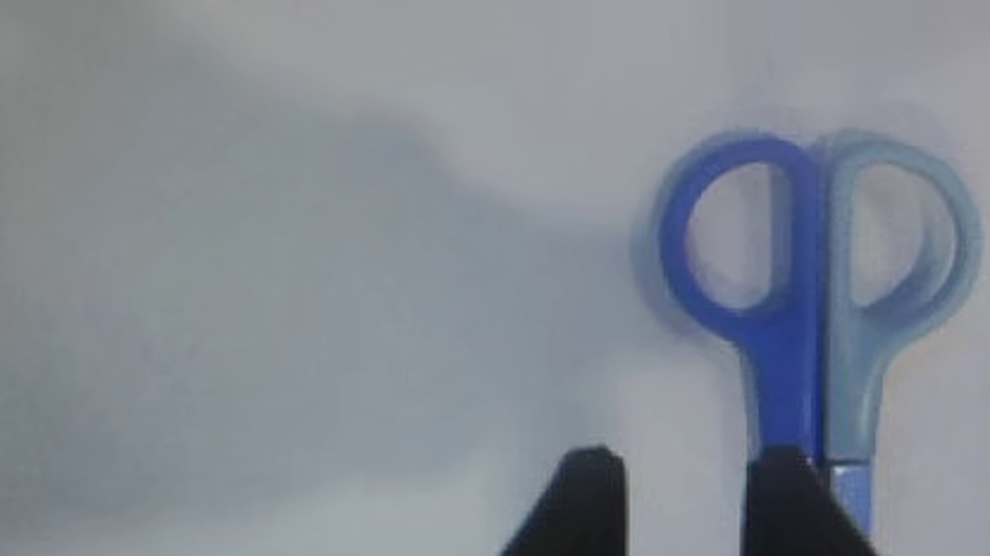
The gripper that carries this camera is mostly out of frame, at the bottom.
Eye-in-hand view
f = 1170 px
(1) Looking at this frame, how far are the fingertips from the scissors (metres)? Tell me briefly.
Solution: I'd put it at 0.081 meters.
